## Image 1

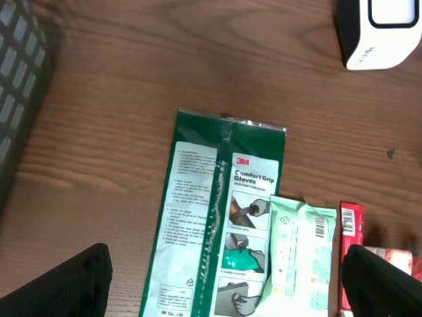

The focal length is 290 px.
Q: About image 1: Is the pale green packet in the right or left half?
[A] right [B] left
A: A
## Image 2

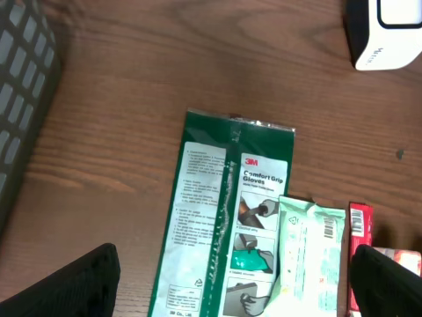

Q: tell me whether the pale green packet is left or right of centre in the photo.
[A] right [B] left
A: A
